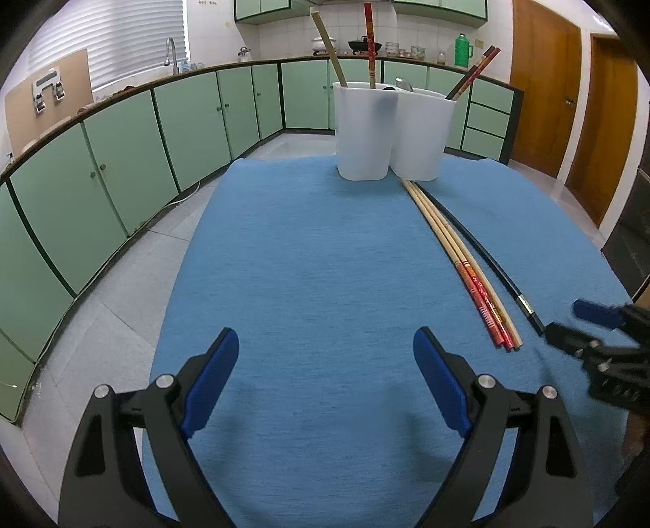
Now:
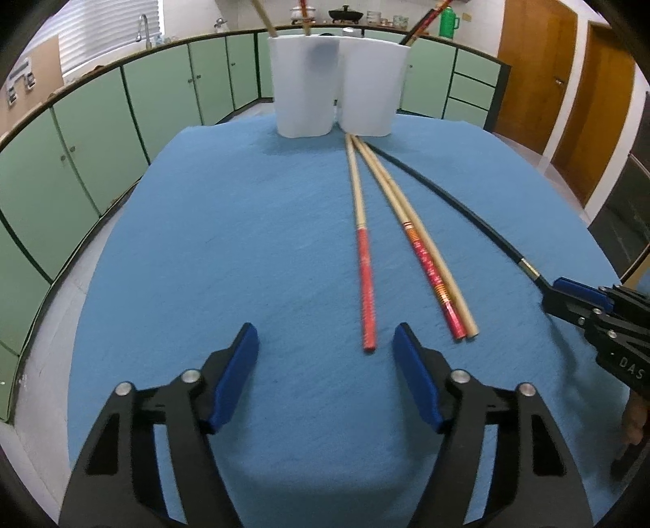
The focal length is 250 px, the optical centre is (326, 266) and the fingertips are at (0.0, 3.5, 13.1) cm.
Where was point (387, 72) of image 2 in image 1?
[437, 124]
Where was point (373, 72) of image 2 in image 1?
[426, 125]
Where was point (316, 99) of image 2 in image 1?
[378, 147]
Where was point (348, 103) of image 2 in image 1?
[401, 150]
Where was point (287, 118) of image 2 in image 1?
[350, 163]
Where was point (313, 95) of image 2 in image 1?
[375, 143]
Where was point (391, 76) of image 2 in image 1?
[441, 128]
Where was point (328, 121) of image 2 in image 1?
[386, 167]
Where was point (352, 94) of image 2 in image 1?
[405, 142]
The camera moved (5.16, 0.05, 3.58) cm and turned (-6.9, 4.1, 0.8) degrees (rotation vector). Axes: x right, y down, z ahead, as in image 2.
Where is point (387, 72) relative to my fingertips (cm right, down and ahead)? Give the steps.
Same point in image 1: (437, 124)
Lens distortion: too large to triangulate
Depth ≈ 19.9 cm
Right of the camera ≈ 6.4 cm
Down from the camera ≈ -20.5 cm
From the fingertips = (right, down, depth) − fingertips = (6.4, -20.5, 19.9) − (0.0, 3.5, 13.1) = (6.4, -24.0, 6.8) cm
Between the fingers? no
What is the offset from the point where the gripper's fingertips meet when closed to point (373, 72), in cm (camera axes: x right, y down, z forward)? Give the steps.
Same point in image 1: (426, 125)
Lens distortion: too large to triangulate
Depth ≈ 20.0 cm
Right of the camera ≈ 4.9 cm
Down from the camera ≈ -20.2 cm
From the fingertips = (right, down, depth) − fingertips = (4.9, -20.2, 20.0) − (0.0, 3.5, 13.1) = (4.9, -23.7, 6.9) cm
Between the fingers? no
